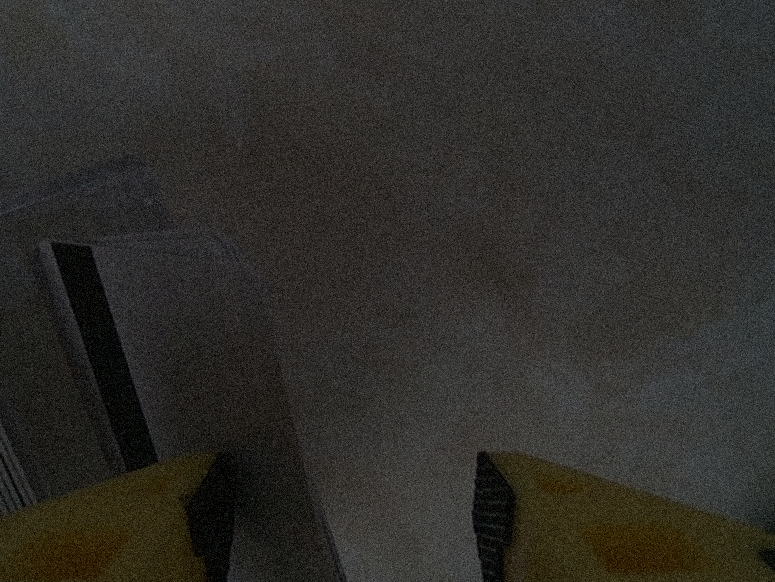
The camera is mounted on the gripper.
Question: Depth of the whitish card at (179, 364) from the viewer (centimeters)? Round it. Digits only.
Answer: 9

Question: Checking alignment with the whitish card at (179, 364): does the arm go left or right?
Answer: left

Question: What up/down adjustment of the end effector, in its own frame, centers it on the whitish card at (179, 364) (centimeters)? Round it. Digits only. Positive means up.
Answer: 2

